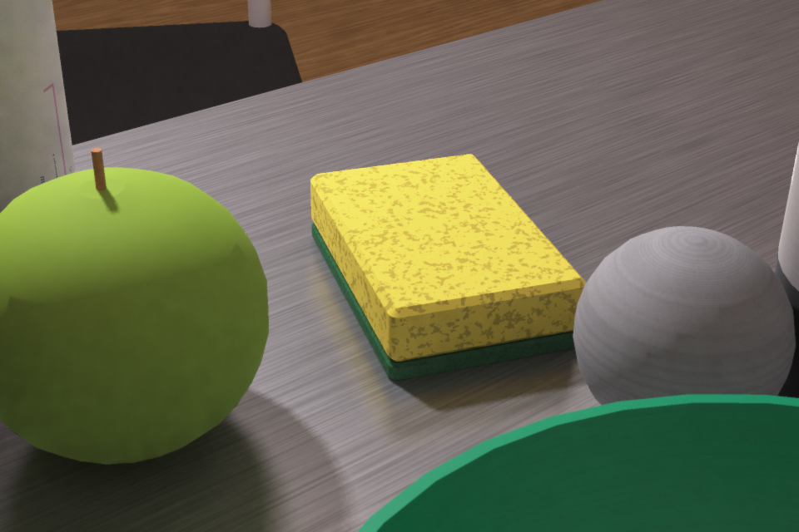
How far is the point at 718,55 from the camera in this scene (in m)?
0.58

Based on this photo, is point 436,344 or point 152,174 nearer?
point 152,174

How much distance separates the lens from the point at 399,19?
9.614ft

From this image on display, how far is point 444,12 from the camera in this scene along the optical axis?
2.98m

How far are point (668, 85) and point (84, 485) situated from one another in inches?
13.48

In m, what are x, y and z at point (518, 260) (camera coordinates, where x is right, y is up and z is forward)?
(0.036, 0.002, 0.361)

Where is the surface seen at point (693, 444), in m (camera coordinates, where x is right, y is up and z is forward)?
(0.062, -0.038, 0.258)

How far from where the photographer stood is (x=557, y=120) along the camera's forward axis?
513mm

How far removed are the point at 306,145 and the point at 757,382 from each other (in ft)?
0.79

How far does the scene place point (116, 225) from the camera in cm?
28.2

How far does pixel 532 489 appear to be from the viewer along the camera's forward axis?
24.8cm

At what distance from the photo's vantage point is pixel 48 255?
27.8cm

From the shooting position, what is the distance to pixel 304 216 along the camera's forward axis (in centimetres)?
43.6

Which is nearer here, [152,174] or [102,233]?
[102,233]

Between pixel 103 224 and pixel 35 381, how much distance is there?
0.128 feet

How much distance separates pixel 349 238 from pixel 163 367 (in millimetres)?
107

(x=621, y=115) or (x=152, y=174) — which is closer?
(x=152, y=174)
